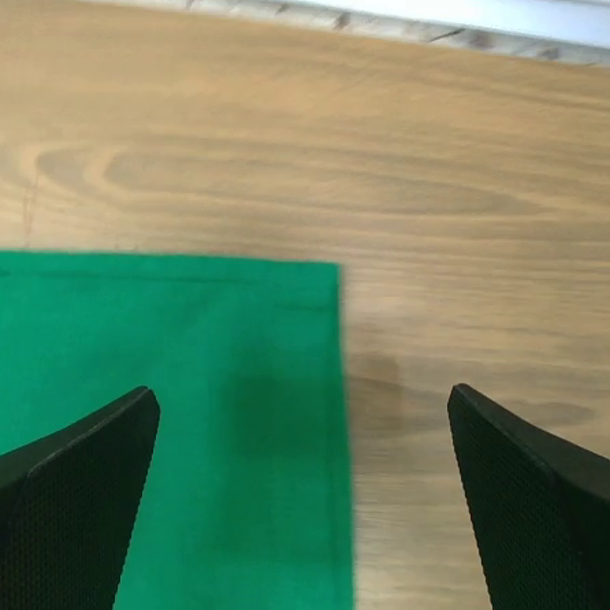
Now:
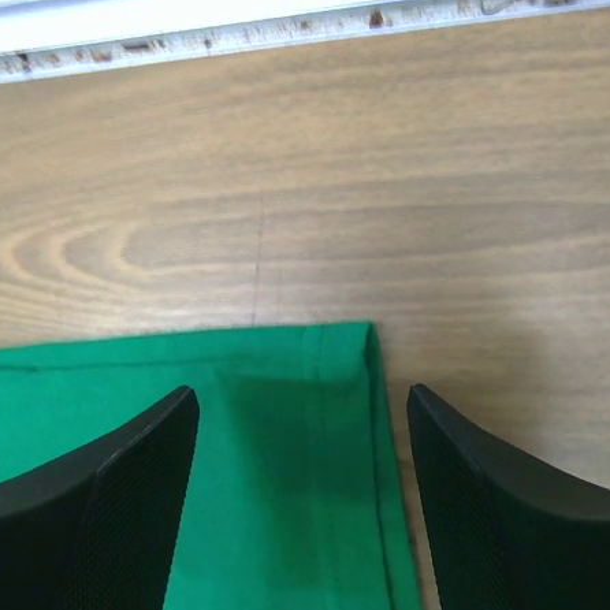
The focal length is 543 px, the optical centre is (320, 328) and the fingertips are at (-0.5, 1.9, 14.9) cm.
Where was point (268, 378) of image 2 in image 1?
[248, 301]
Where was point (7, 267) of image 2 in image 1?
out of view
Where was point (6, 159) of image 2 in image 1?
out of view
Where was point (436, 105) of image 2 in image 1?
[397, 100]
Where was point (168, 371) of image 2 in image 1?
[156, 285]
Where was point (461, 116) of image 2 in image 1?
[415, 112]
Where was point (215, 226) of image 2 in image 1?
[200, 163]
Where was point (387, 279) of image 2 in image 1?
[343, 227]
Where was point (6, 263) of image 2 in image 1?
out of view
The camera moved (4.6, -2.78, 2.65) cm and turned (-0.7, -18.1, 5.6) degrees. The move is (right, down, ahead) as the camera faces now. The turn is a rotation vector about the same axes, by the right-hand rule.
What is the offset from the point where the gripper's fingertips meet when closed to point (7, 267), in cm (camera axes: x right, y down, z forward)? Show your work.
Same point in image 1: out of view, so can't triangulate
Depth: about 18.9 cm
Right of the camera = (x - centre x) * depth / focal length = (7 - 320) * 18.9 / 543 = -10.9 cm
Down from the camera = (y - centre y) * depth / focal length = (267 - 328) * 18.9 / 543 = -2.1 cm
From the fingertips = (right, down, depth) - fingertips = (-10.9, -2.1, 18.9) - (-0.5, 1.9, 14.9) = (-10.4, -4.0, 4.0) cm
Between the fingers? no
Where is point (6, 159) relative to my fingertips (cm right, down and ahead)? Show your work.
Same point in image 1: out of view, so can't triangulate
Depth: about 18.9 cm
Right of the camera: about -11.1 cm
Down from the camera: about -6.0 cm
From the fingertips = (right, down, depth) - fingertips = (-11.1, -6.0, 18.9) - (-0.5, 1.9, 14.9) = (-10.6, -7.9, 4.0) cm
Between the fingers? no
